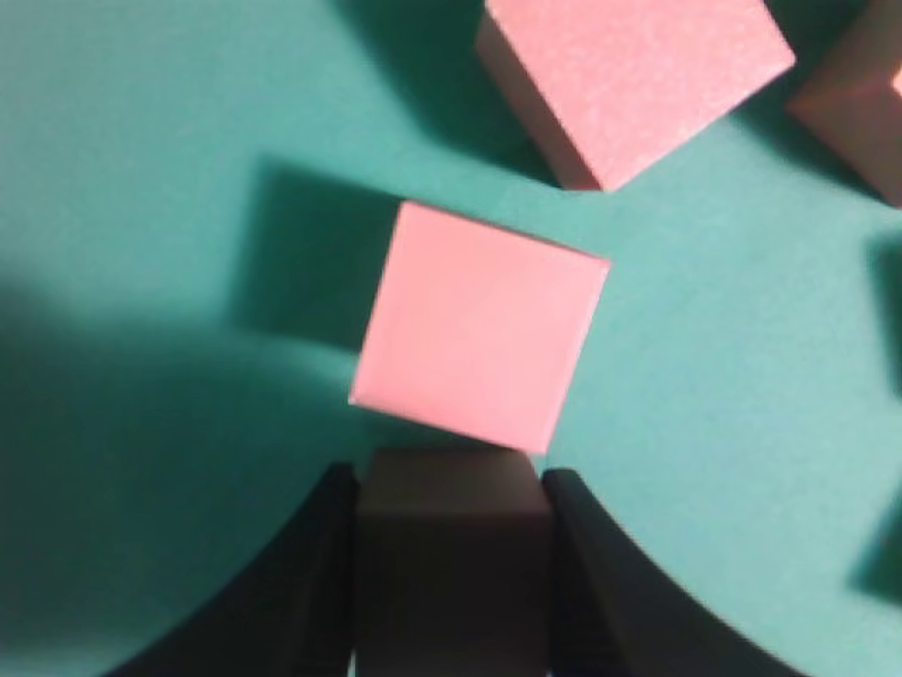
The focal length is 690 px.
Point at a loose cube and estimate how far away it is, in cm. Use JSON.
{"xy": [479, 326], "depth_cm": 9.7}
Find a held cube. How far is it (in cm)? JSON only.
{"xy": [447, 542], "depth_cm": 9.6}
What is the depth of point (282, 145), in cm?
12.1
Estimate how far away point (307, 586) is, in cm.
8.1
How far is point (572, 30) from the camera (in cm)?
9.3
